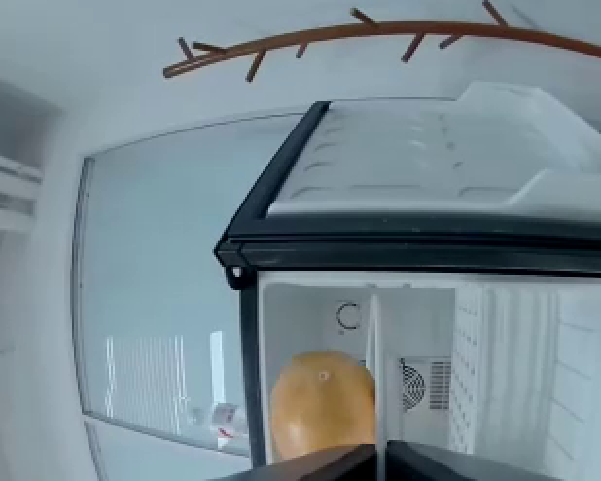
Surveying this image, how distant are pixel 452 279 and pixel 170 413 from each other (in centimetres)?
106.6

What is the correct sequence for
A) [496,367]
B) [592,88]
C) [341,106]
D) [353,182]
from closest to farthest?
1. [353,182]
2. [496,367]
3. [341,106]
4. [592,88]

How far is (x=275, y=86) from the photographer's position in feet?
3.03

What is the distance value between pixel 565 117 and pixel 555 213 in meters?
0.22

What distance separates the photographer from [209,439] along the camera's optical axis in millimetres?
865

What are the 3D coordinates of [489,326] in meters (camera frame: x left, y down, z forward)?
(-0.292, 0.129, 0.381)

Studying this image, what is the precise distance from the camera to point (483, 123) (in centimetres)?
38.0

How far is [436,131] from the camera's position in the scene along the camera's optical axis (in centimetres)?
37.7

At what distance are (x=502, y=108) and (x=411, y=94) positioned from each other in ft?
1.49

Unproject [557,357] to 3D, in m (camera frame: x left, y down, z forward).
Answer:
(-0.375, 0.164, 0.301)

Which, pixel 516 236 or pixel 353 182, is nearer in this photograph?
pixel 516 236

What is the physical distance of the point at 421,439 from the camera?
0.40 m

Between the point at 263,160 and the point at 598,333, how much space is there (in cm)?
90.6

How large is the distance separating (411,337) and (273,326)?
0.805ft

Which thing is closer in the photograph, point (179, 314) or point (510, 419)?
point (510, 419)

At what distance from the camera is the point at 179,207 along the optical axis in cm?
99.2

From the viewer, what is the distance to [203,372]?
89.6 centimetres

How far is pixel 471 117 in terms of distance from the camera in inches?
15.78

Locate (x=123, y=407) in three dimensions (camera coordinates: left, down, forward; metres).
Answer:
(0.716, 0.590, 0.993)

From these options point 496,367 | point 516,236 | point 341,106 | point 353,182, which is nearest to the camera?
point 516,236

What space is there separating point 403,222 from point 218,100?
0.94 meters

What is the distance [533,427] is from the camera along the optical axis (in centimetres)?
31.7

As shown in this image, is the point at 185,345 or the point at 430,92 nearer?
the point at 430,92
